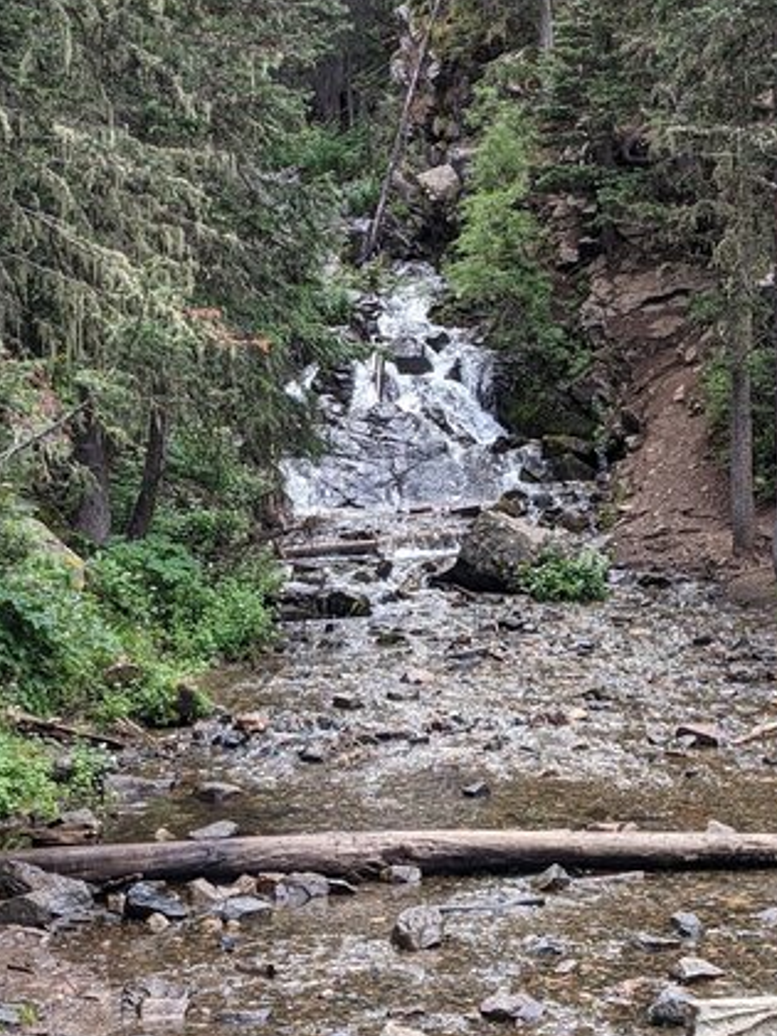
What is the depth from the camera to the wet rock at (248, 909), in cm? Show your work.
Edge pixels: (216, 911), (272, 903)
Real size across the line of sight ≈ 35.3 cm
Size in the image = √((272 − 216)² + (911 − 903)²) = 57 px
Focal length ≈ 1280 px
Depth = focal length × real size / size in the image = 1280 × 35.3 / 57 = 792.7 cm
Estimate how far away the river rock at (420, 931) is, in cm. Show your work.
Edge pixels: (391, 930), (444, 930)
Real size across the line of sight ≈ 31.3 cm
Size in the image = 444 − 391 = 53 px
Depth = focal length × real size / size in the image = 1280 × 31.3 / 53 = 755.9 cm
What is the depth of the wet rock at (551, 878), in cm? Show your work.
Edge pixels: (532, 878), (571, 878)
Real size across the line of sight ≈ 25.4 cm
Size in the image = 571 − 532 = 39 px
Depth = focal length × real size / size in the image = 1280 × 25.4 / 39 = 833.6 cm
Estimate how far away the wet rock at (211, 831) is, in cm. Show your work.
Edge pixels: (189, 832), (238, 829)
Real size across the line of sight ≈ 35.4 cm
Size in the image = √((238 − 189)² + (832 − 829)²) = 49 px
Depth = focal length × real size / size in the image = 1280 × 35.4 / 49 = 924.7 cm
